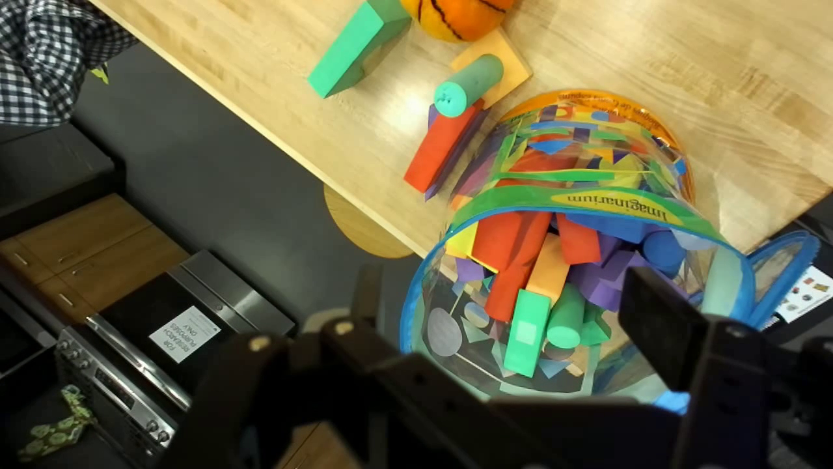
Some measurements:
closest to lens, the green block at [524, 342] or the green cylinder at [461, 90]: the green cylinder
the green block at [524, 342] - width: 4 centimeters
